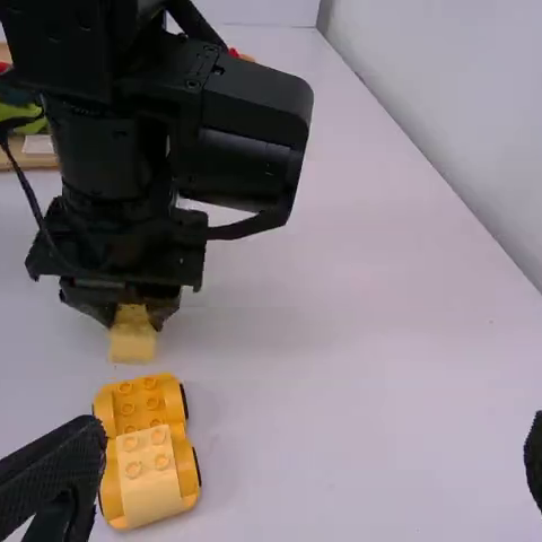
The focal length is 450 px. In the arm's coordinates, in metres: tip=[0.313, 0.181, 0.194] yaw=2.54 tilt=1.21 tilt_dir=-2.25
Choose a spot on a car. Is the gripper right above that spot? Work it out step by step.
Car: at (124, 400)
Going straight down, the gripper lands: below the image
Offset right in the image ≈ -0.093 m
Offset up in the image ≈ 0.105 m
Image right, in the arm's axes = (cos(yaw), sin(yaw)) = (cos(2.54), sin(2.54)) = (-0.824, 0.566)
Image up, in the arm's axes = (-sin(yaw), cos(yaw)) = (-0.566, -0.824)
Move = offset right · image right + offset up · image up = -0.093 · (-0.824, 0.566) + 0.105 · (-0.566, -0.824) = (0.017, -0.139) m
Target = tip + move = (0.313, 0.181) + (0.017, -0.139) = (0.330, 0.042) m
Length of the move = √(0.017² + (-0.139)²) = 0.140 m
Lined up (within 0.02 m)? 0.140 ≥ 0.02, so no
